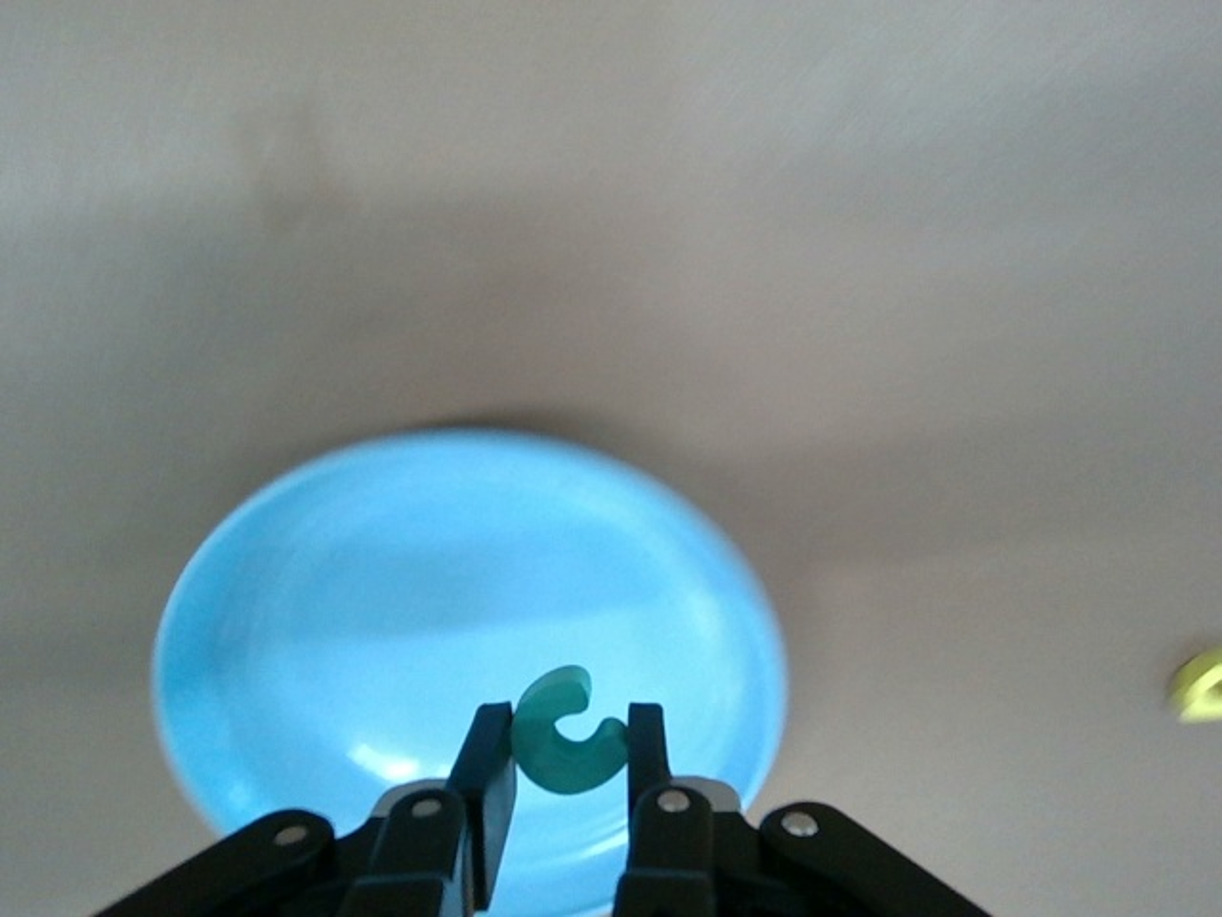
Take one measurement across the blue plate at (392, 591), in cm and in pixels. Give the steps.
Actual size: about 18.6 cm
Edge pixels: (156, 649), (766, 602)
Size in pixels = sqrt((766 - 156)^2 + (649 - 602)^2) = 612 px
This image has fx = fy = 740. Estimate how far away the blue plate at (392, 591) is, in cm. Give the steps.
Distance from the camera = focal length * actual size / size in pixels = 740 * 18.6 / 612 = 22.5 cm
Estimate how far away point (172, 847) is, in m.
0.287
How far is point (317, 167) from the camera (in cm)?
19.7
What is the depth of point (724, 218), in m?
0.207
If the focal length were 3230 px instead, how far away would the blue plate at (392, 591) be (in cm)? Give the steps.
Distance from the camera = focal length * actual size / size in pixels = 3230 * 18.6 / 612 = 98.2 cm
